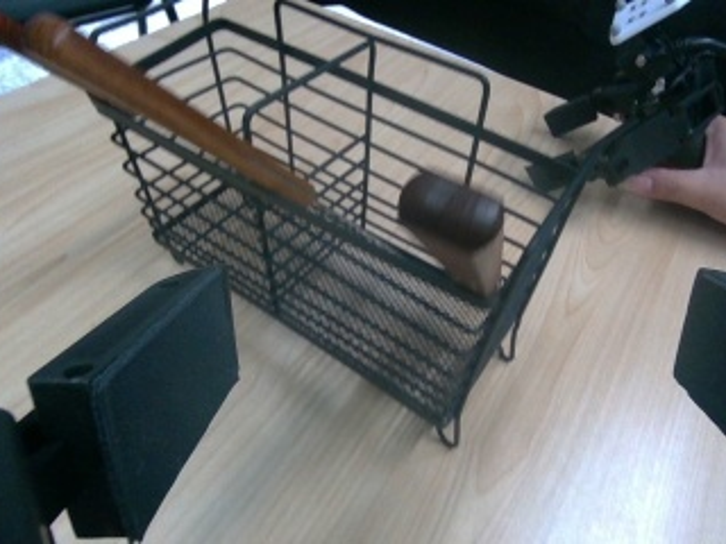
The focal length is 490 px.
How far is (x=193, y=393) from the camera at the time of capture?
3.20 inches

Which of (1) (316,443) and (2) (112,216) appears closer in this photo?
(1) (316,443)

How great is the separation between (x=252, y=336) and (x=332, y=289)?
0.056 m

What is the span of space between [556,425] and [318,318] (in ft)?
0.481

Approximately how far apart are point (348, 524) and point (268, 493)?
0.132 feet

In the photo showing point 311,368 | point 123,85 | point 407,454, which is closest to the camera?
point 123,85

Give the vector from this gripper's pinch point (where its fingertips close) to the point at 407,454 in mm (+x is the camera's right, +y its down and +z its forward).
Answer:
(2, 84, 134)

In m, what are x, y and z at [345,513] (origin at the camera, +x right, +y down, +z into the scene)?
(-0.007, 0.112, 0.229)

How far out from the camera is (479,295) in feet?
0.487

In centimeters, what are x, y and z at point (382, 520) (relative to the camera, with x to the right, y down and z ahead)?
(0.9, 11.5, 22.7)

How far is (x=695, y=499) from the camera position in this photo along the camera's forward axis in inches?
9.04

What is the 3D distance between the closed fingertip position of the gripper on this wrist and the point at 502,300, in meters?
0.044

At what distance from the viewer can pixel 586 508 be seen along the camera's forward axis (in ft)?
0.749

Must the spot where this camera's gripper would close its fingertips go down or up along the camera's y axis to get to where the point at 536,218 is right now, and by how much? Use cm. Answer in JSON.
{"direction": "up", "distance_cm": 4.8}

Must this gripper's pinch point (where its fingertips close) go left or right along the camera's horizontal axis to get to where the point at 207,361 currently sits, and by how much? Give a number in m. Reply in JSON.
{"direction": "left", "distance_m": 0.046}

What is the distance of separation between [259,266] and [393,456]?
0.146m

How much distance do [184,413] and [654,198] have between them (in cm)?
35.8

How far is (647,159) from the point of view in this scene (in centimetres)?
31.2

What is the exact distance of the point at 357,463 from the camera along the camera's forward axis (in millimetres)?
243

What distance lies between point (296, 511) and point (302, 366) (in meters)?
0.075

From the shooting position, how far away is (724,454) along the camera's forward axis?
0.243 meters

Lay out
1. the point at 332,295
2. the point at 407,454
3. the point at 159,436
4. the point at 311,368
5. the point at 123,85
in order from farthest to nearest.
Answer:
the point at 332,295 → the point at 311,368 → the point at 407,454 → the point at 123,85 → the point at 159,436

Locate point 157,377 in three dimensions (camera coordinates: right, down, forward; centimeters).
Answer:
(-2.9, 1.5, 7.2)

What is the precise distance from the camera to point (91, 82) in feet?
0.389

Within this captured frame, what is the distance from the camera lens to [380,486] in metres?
0.236

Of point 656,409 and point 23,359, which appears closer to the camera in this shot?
point 656,409

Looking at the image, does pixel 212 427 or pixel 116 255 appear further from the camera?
pixel 116 255
